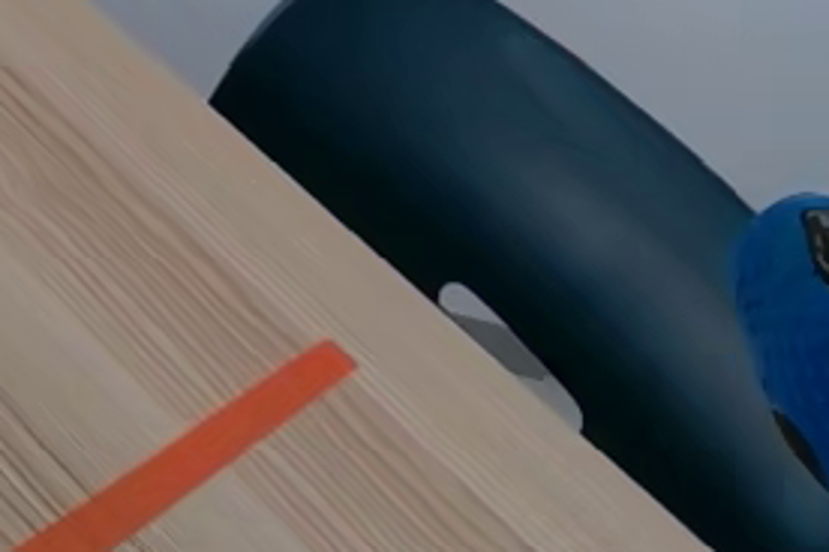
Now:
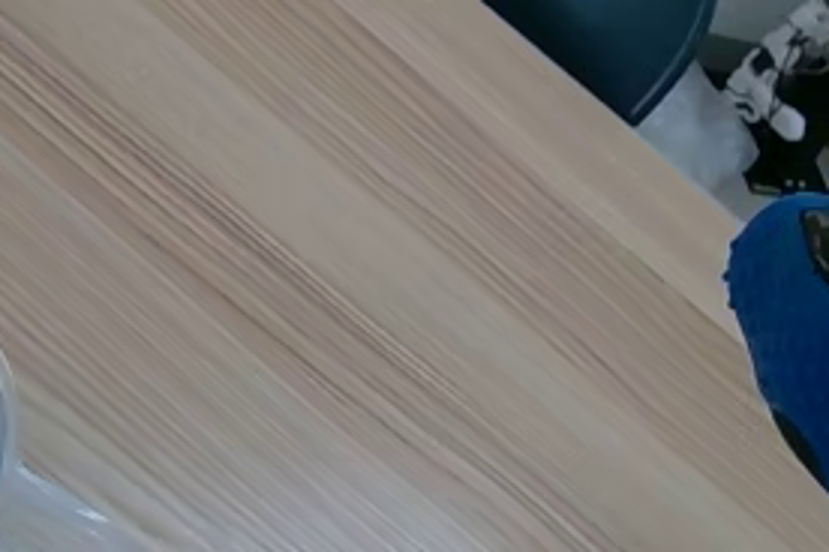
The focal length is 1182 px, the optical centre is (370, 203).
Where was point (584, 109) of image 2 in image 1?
out of view
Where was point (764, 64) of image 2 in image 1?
out of view
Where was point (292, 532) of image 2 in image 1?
out of view
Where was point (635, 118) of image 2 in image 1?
out of view
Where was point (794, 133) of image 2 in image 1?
out of view
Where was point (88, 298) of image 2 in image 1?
out of view
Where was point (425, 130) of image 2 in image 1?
out of view
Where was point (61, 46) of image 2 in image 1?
out of view
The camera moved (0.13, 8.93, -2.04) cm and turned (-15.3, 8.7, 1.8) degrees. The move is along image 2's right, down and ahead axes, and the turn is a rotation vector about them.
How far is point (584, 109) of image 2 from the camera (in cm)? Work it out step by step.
Match in image 1: out of view, so can't triangulate
Depth by eye ≈ 56.4 cm
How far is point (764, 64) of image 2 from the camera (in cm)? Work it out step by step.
Match in image 1: out of view, so can't triangulate
Depth by eye ≈ 180.0 cm
